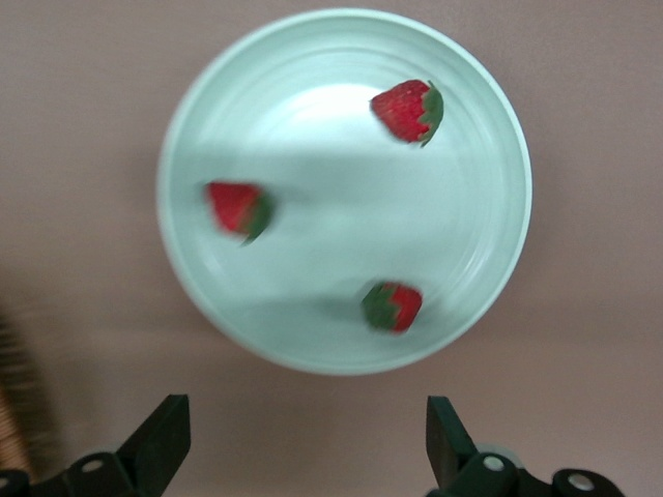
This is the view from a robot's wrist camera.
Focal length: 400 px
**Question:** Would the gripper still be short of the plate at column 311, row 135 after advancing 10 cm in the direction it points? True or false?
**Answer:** false

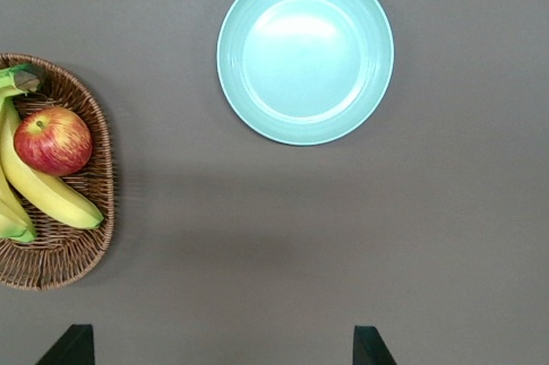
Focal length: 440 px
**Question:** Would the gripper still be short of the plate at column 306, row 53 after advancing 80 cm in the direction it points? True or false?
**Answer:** false

